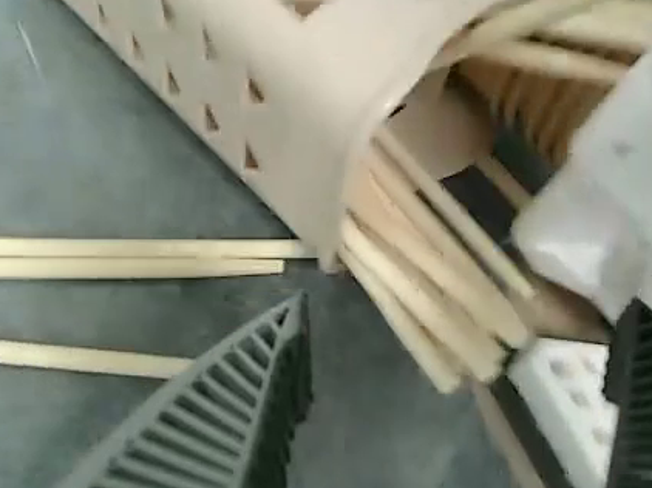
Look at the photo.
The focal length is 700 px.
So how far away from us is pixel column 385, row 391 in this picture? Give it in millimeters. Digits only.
217

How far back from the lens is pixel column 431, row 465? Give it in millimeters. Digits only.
214

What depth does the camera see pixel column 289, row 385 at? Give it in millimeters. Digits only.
116

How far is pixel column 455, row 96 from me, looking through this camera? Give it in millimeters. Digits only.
221

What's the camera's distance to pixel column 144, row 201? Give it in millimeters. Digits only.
223

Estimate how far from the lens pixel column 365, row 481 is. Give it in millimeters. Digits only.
210

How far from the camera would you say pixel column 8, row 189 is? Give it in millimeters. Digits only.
216

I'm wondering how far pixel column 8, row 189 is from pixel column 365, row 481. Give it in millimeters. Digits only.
138

